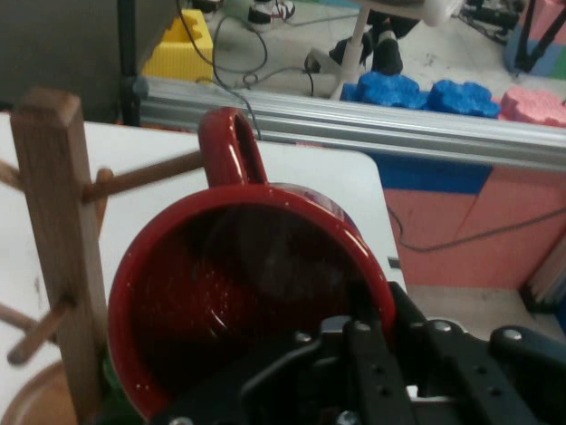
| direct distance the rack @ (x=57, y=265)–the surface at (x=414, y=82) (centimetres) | 93.8 |
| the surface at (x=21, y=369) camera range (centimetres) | 47.5 |
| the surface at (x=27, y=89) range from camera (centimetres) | 78.7 |
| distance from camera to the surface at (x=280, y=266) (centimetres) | 22.2 |
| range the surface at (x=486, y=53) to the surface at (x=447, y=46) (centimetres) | 18.4 |
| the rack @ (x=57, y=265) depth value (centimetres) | 27.0 |
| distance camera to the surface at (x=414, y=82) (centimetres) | 108.4 |
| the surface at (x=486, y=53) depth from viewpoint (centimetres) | 251.3 |
